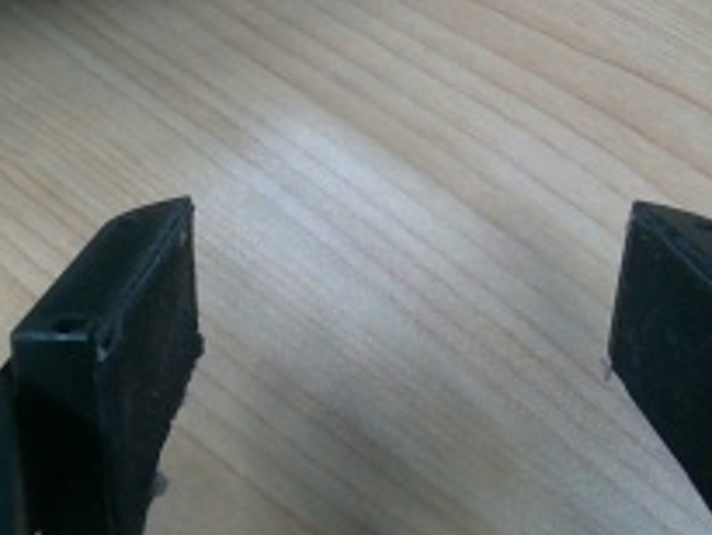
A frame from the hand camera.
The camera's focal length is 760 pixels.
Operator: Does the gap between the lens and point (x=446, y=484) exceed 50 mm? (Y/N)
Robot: Y.
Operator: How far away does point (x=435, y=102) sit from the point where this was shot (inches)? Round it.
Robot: Around 6 in.
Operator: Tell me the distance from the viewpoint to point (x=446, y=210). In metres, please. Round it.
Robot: I'd estimate 0.15 m.
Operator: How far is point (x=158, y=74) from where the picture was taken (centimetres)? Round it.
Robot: Maybe 15 cm.
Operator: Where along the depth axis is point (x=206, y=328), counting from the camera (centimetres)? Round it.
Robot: Roughly 13 cm.
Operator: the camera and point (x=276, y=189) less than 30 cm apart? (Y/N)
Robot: Y.
